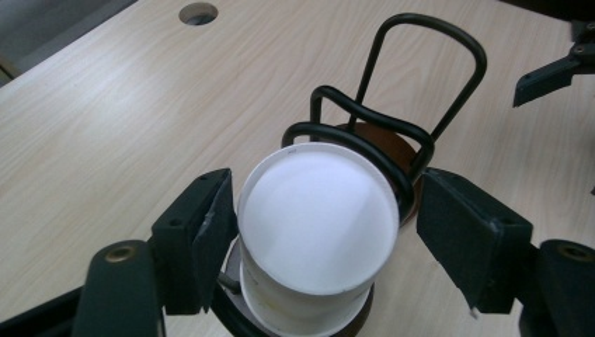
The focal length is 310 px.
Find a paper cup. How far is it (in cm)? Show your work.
Position in the image: (319, 211)
Edges: (240, 239), (395, 239)
Apparent span = 395 - 240 = 155 px
True span ~ 4.4 cm
Distance = focal length * true span / apparent span = 310 * 4.4 / 155 = 8.8 cm
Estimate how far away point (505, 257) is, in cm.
6.7
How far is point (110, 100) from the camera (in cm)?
31.0
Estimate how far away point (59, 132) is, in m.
0.289
